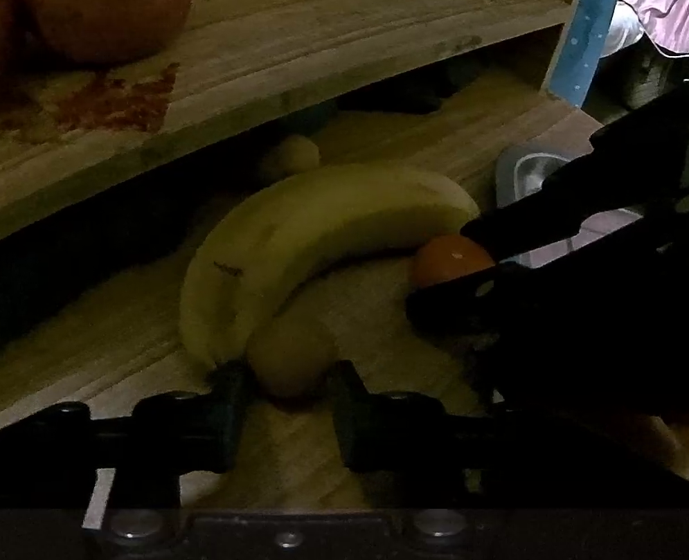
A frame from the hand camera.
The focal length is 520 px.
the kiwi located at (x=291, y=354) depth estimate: 15.8 centimetres
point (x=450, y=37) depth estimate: 21.2 centimetres
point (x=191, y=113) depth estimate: 15.2 centimetres
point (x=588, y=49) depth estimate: 43.8 centimetres
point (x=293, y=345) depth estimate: 16.0 centimetres
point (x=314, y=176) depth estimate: 19.1 centimetres
